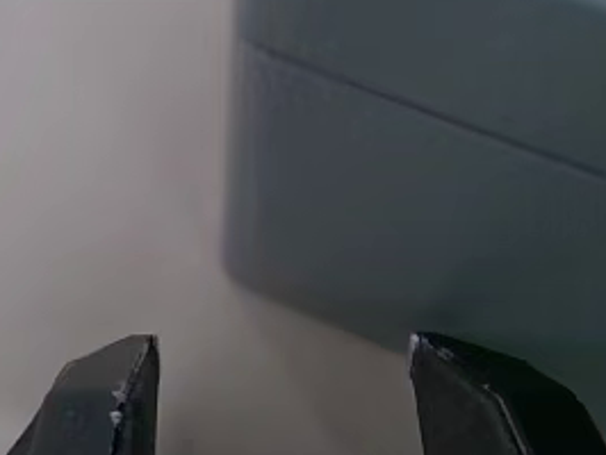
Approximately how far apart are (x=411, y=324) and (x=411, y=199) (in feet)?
0.073

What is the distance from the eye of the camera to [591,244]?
0.081m

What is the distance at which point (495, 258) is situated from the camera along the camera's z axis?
0.087 meters

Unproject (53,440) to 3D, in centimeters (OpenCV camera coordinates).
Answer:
(-2.0, 1.7, 6.9)

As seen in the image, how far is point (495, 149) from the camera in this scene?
76mm

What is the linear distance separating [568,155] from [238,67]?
1.12 inches

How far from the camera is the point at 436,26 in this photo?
68 mm

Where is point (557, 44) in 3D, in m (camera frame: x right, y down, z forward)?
(0.018, -0.013, 0.067)

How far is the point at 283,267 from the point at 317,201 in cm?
1.6

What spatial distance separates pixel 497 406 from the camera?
75 mm

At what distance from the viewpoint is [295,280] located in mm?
105

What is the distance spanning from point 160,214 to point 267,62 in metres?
0.043

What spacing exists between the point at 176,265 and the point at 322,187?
0.032 metres

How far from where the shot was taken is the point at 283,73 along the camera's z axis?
7.7 cm

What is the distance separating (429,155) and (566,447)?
0.086 feet

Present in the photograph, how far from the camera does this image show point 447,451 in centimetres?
8.3

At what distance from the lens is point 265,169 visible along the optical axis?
0.289 ft

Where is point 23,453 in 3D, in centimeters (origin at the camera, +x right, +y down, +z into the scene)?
(-2.3, 1.8, 7.0)
